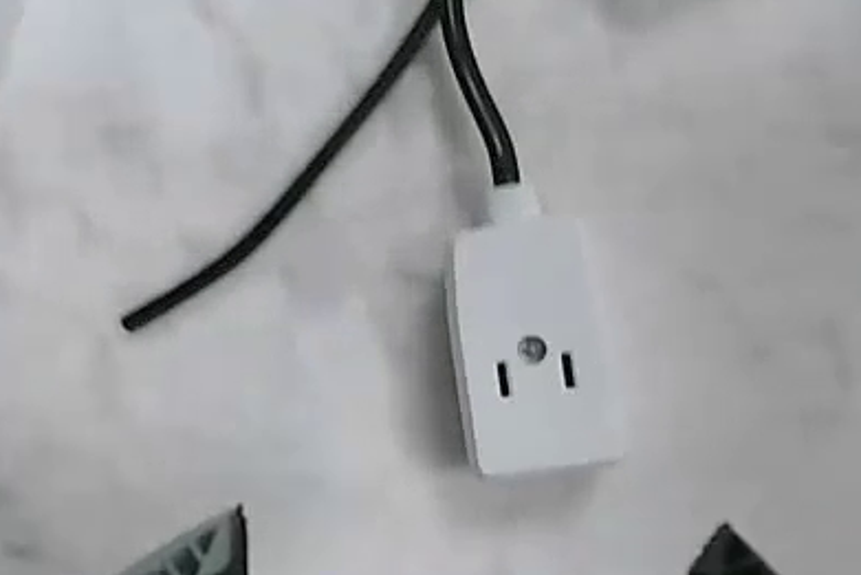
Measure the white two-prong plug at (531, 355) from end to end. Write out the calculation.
True span ≈ 5.3 cm
Edge pixels: (503, 188), (550, 468)
Apparent span = sqrt((550 - 503)^2 + (468 - 188)^2) = 284 px
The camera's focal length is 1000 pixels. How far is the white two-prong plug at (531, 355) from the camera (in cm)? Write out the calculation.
Distance = focal length * true span / apparent span = 1000 * 5.3 / 284 = 18.7 cm
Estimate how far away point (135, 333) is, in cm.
20.3
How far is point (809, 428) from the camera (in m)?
0.19
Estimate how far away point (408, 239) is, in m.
0.19
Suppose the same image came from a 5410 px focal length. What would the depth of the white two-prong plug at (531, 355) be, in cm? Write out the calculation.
Distance = focal length * true span / apparent span = 5410 * 5.3 / 284 = 101.0 cm
